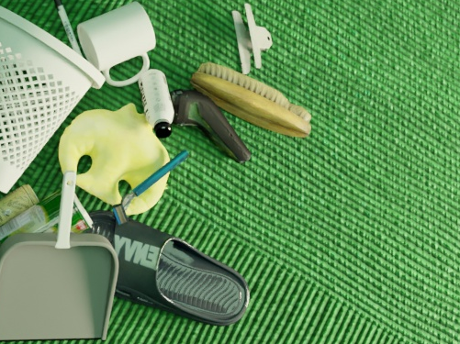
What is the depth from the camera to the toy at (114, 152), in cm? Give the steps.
Opposite edges: (57, 156), (170, 156)
True size parallel to the image plane ≈ 15.9 cm
Apparent size = 170 - 57 = 113 px
Focal length ≈ 840 px
Distance = focal length · true size / apparent size = 840 · 15.9 / 113 = 118.2 cm
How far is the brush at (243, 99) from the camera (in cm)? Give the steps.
Opposite edges: (192, 73), (311, 129)
True size parallel to the image plane ≈ 19.2 cm
Apparent size = √((311 - 192)² + (129 - 73)²) = 132 px
Distance = focal length · true size / apparent size = 840 · 19.2 / 132 = 122.2 cm
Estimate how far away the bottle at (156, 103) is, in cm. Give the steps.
Opposite edges: (149, 68), (165, 137)
True size parallel to the image plane ≈ 10.1 cm
Apparent size = √((165 - 149)² + (137 - 68)²) = 71 px
Distance = focal length · true size / apparent size = 840 · 10.1 / 71 = 119.5 cm
